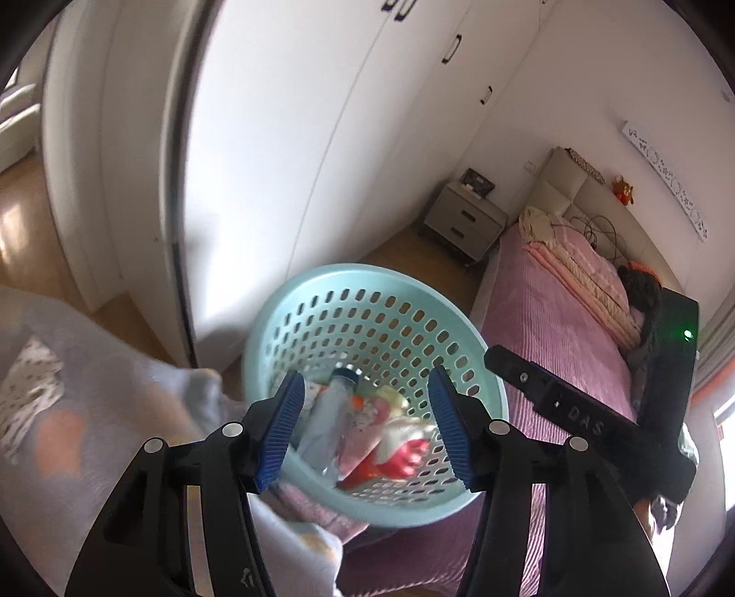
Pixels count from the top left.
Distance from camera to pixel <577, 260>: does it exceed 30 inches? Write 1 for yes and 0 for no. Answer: 1
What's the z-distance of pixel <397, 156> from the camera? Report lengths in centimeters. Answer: 92.7 centimeters.
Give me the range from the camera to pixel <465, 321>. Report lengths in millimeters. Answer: It's about 332 millimeters away.
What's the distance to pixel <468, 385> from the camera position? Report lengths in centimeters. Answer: 32.1 centimeters or so.
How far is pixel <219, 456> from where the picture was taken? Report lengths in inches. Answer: Roughly 2.4 inches from the viewpoint.
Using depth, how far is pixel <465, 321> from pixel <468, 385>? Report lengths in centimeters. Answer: About 8.0 centimeters apart.
